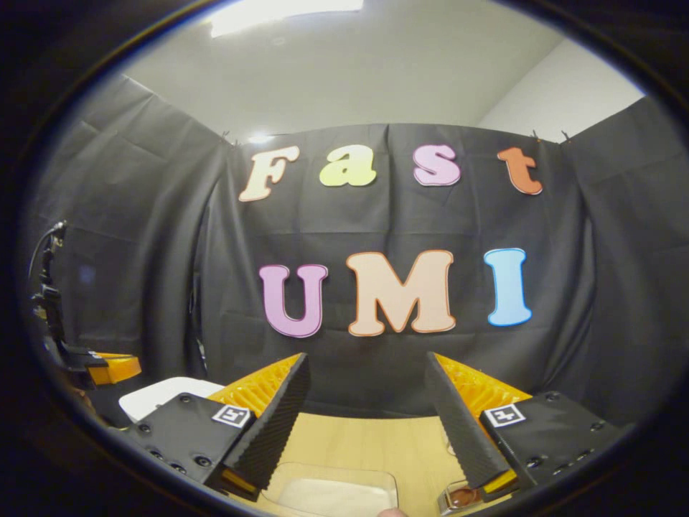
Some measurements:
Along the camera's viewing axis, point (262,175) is 0.948 m out.
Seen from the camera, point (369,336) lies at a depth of 0.737 m.
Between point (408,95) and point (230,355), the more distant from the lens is point (408,95).
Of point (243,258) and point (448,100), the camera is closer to point (243,258).
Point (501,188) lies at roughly 0.769 m from the camera.
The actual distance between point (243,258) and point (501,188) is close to 1.114 m.
